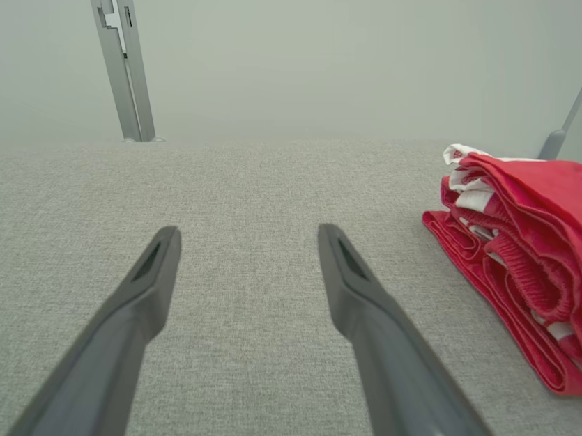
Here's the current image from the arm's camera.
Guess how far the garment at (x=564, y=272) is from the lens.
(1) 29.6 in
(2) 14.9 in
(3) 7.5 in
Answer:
(3)
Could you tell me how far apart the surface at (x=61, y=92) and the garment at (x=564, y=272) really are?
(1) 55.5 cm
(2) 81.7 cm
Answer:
(2)
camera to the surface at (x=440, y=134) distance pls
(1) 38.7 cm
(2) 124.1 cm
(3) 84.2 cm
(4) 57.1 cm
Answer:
(3)
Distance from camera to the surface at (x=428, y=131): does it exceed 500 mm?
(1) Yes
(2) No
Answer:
(1)
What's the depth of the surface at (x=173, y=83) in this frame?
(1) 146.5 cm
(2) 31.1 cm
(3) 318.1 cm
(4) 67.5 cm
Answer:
(4)
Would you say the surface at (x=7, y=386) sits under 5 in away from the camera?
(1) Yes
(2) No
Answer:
(2)
